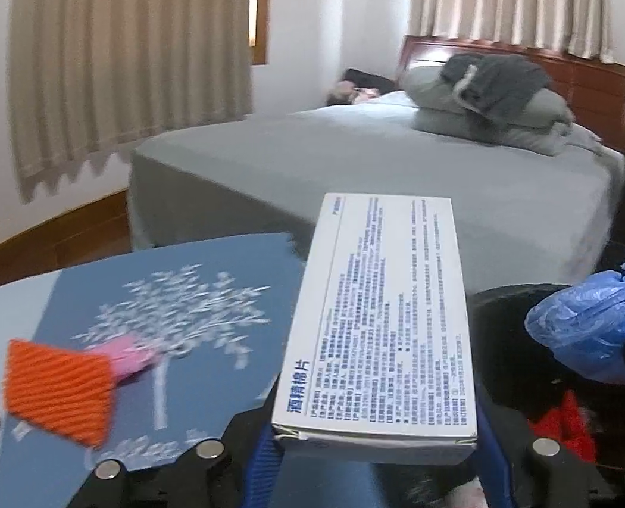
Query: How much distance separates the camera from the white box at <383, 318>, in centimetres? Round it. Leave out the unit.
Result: 11
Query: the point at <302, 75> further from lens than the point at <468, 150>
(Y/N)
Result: Y
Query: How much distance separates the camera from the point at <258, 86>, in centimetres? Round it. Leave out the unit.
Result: 237
